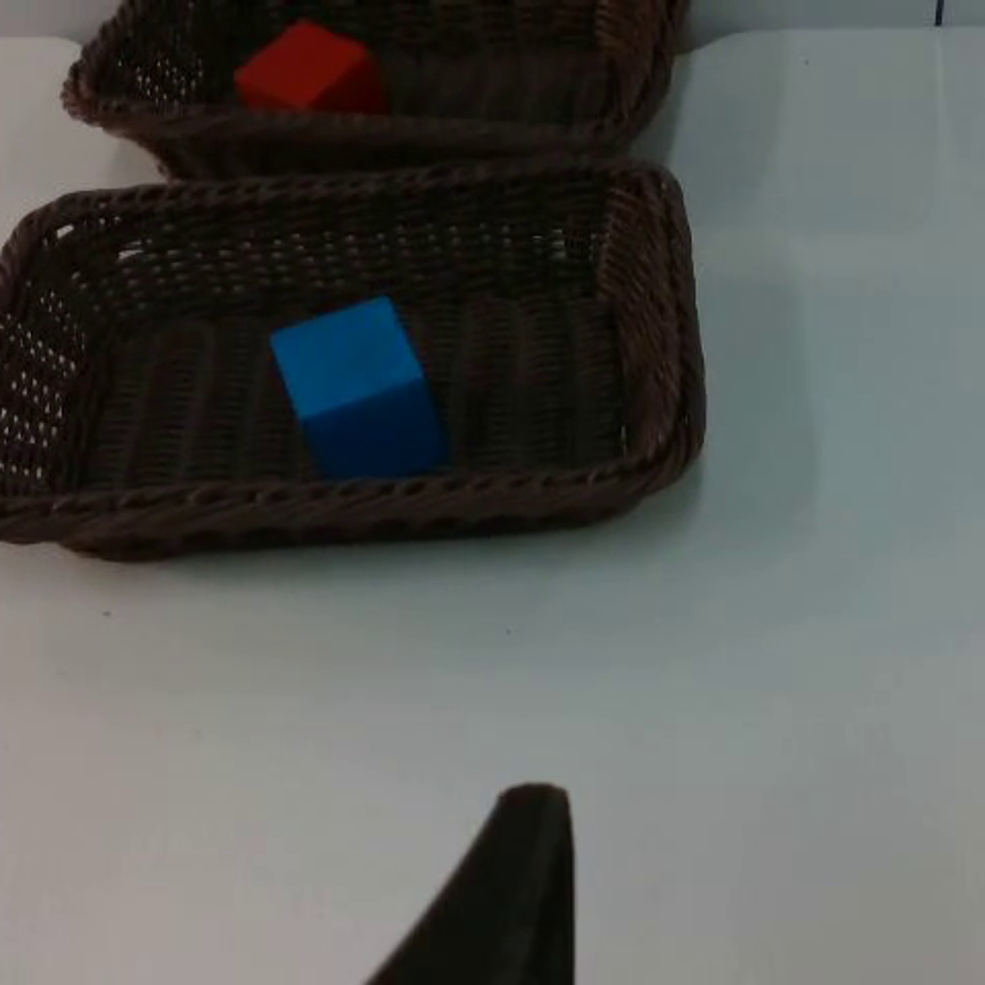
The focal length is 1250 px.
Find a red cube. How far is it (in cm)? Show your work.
Location: (310, 68)
Opposite edges: (245, 64), (376, 69)
Size in the image = √((376 − 245)² + (69 − 64)²) = 131 px
Physical size ≈ 6.3 cm
Distance = focal length × physical size ÷ size in the image = 1250 × 6.3 ÷ 131 = 60.1 cm
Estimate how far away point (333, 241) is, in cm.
56.2
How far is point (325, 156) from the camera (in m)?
0.590
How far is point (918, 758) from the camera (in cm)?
42.7
